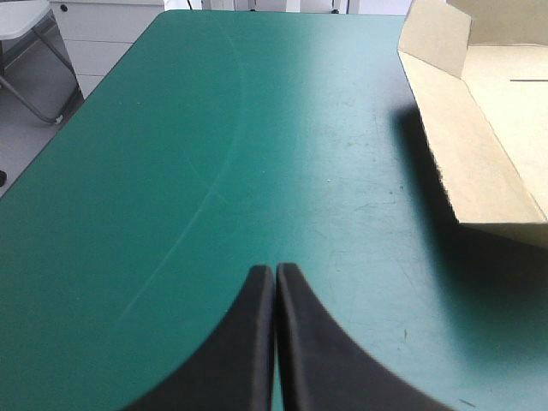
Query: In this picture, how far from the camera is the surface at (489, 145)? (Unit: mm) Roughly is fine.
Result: 429
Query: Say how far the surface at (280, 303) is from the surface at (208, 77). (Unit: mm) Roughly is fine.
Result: 498
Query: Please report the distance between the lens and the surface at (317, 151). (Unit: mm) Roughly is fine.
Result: 438
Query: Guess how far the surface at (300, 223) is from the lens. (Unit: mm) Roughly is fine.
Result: 362
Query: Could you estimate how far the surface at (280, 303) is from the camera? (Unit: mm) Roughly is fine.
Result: 96
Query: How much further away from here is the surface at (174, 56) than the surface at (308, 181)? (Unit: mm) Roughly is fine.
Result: 196
